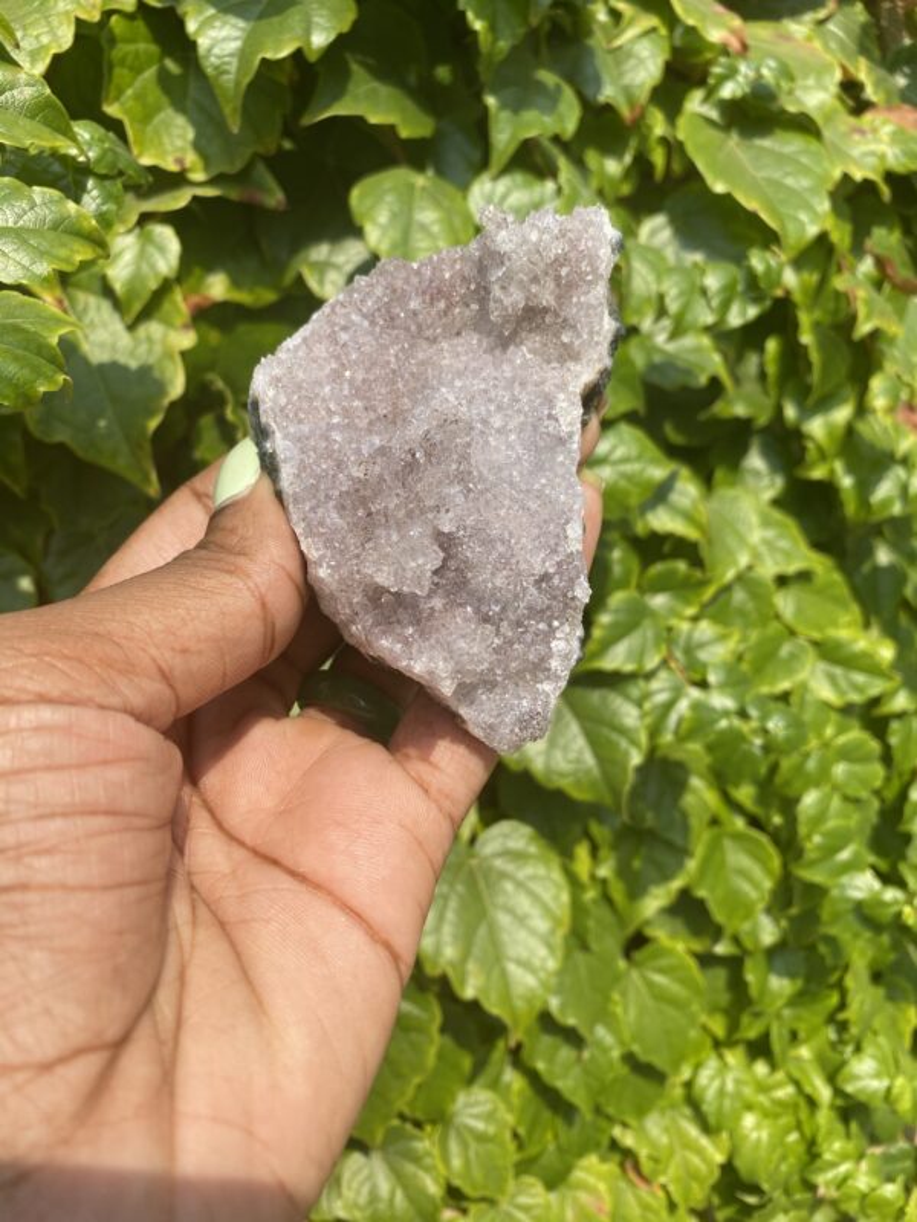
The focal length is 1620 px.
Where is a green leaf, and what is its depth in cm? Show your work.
Location: (115, 385)
Edge pixels: (97, 281), (103, 466)
Size in the image = √((103 - 97)² + (466 - 281)²) = 185 px
Physical size ≈ 5.0 cm
Depth = focal length × physical size / size in the image = 1620 × 5.0 / 185 = 43.8 cm
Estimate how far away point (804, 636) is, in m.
0.557
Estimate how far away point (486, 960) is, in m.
0.498
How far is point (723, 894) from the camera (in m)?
0.549
